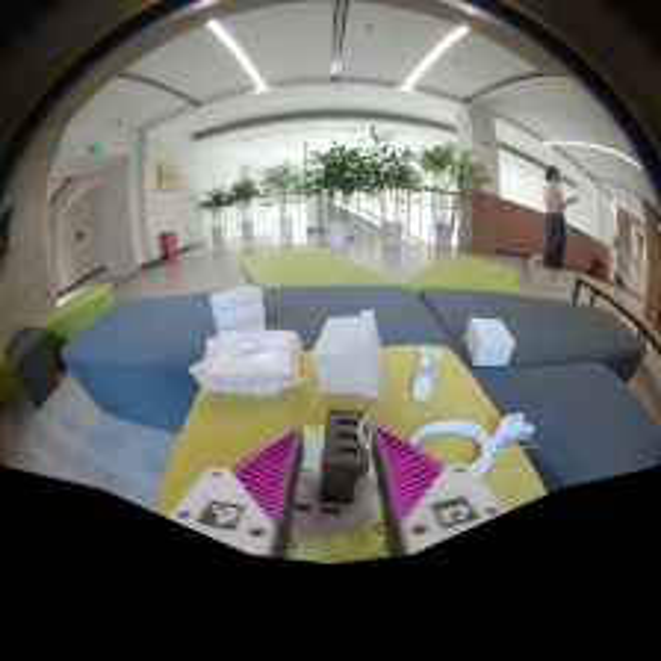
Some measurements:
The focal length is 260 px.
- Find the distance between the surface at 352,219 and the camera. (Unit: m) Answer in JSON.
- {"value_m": 4.57}
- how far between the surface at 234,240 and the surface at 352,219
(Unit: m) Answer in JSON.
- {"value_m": 2.90}
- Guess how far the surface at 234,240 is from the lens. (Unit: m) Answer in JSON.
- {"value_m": 5.61}
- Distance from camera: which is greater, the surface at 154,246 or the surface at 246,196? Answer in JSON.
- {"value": "surface at 246,196"}
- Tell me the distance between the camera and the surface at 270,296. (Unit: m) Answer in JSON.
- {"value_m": 0.79}
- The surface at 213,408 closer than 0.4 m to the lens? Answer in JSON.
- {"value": true}
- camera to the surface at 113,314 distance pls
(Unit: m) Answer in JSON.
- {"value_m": 0.77}
